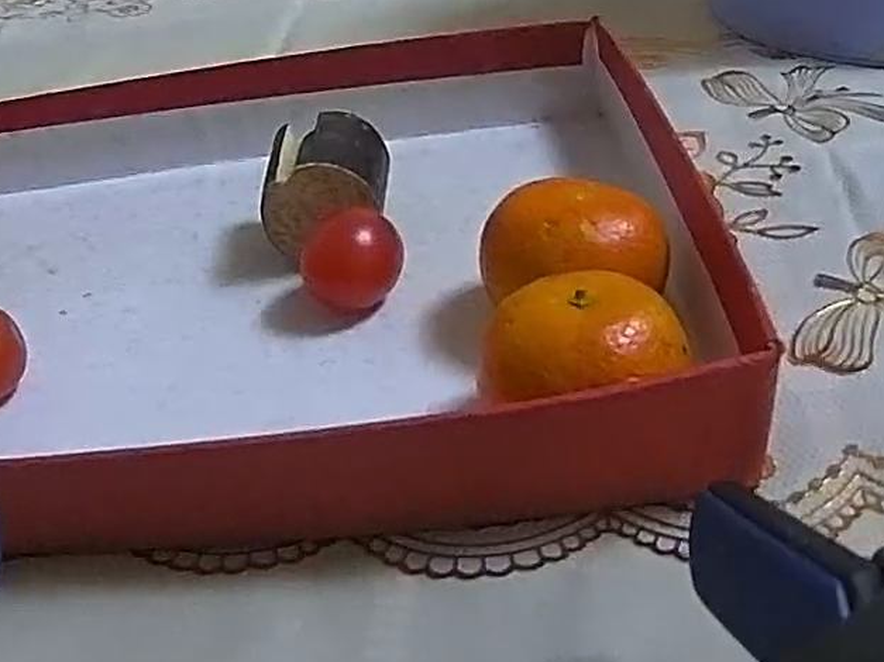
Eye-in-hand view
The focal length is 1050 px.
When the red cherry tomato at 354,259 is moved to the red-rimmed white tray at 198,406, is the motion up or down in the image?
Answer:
down
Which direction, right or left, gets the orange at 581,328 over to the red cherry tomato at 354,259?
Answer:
left
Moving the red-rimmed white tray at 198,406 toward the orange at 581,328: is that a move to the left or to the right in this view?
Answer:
right
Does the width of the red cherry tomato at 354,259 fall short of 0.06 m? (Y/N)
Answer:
Y
